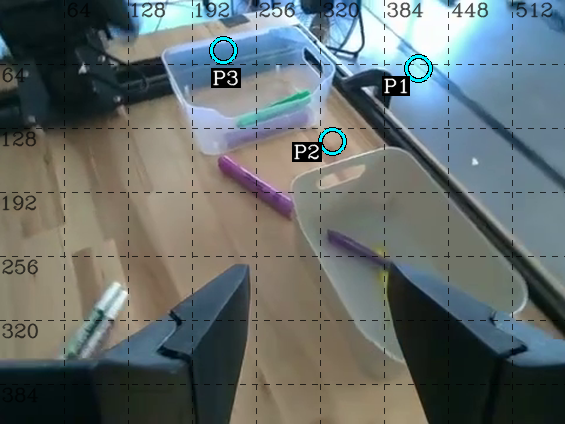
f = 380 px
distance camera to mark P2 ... 20.4in
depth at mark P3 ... 21.9in
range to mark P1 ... 88.6in
